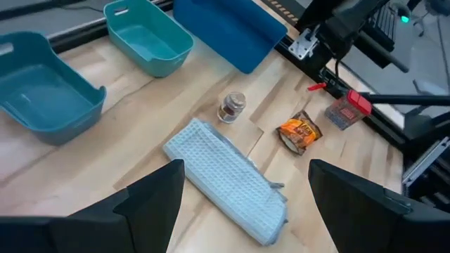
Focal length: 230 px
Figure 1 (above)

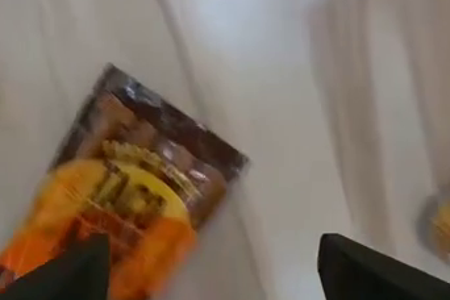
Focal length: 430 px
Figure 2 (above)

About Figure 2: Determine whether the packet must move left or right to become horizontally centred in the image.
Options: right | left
right

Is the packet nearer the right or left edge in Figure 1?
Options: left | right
right

